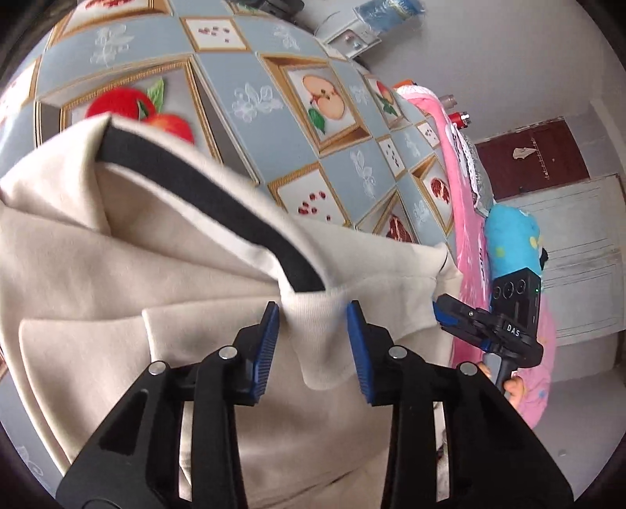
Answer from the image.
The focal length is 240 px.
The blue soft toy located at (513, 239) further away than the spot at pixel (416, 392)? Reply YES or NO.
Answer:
YES
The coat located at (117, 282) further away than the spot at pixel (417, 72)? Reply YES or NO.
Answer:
NO
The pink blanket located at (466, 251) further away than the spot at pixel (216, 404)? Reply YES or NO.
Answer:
YES
